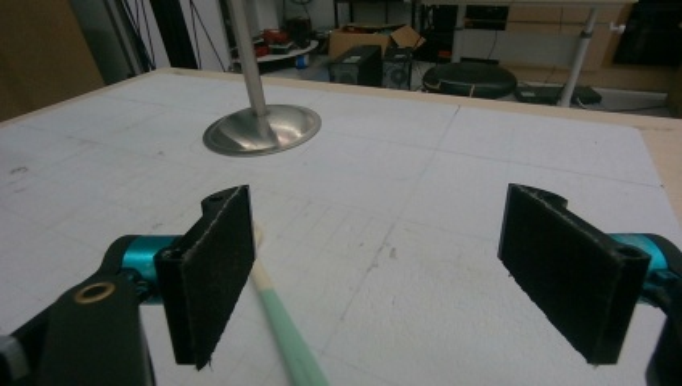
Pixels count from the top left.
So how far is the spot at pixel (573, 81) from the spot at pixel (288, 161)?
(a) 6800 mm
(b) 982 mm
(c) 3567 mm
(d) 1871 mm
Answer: (d) 1871 mm
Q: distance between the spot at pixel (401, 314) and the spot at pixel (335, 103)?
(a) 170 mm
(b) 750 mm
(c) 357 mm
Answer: (c) 357 mm
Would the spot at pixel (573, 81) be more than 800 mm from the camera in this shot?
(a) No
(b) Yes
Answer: (b) Yes
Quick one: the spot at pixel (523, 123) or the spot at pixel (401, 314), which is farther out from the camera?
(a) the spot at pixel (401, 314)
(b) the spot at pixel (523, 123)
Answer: (b) the spot at pixel (523, 123)
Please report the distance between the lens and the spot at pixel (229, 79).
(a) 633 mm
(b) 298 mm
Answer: (a) 633 mm
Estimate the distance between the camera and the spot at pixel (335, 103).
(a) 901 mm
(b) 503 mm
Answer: (b) 503 mm
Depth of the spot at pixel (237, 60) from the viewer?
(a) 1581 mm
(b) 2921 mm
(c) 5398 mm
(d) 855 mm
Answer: (b) 2921 mm
